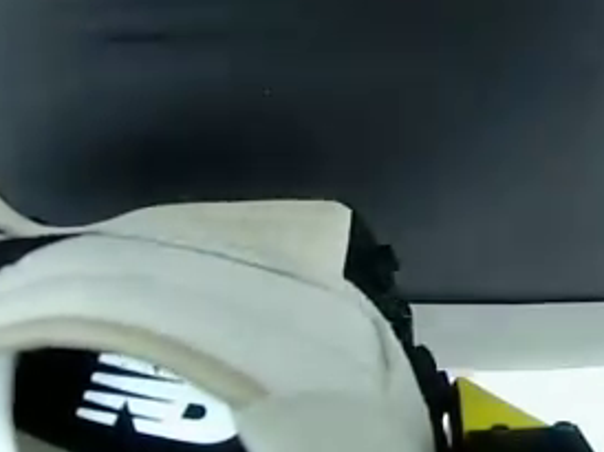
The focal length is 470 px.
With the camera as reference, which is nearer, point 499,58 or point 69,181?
point 499,58

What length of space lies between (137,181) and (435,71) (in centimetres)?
33.2

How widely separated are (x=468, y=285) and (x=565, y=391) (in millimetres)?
160

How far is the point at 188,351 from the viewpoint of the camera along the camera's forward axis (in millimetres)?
79

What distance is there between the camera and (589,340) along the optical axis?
13.42 inches

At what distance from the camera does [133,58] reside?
0.461 metres

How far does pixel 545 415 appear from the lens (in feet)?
1.050

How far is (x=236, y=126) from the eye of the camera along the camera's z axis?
0.455 metres

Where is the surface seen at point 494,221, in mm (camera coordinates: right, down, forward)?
(188, -4, 426)

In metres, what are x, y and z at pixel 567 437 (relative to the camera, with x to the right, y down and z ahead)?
(0.052, 0.045, 0.076)

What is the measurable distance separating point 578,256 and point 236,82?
1.287 feet

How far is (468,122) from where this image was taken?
0.410 metres

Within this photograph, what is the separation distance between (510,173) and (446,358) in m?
0.195

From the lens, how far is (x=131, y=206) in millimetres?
499

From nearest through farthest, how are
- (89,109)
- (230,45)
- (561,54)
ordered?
1. (561,54)
2. (230,45)
3. (89,109)

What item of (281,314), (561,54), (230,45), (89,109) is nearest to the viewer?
(281,314)

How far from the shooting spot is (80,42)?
0.471 m

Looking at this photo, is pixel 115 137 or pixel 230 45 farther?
pixel 115 137

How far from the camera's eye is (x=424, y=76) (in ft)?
1.340

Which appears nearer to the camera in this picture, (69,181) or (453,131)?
(453,131)

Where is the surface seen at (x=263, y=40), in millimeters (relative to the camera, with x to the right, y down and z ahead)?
(-44, -179, 430)

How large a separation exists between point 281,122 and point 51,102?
299mm

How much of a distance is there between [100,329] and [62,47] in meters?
0.521
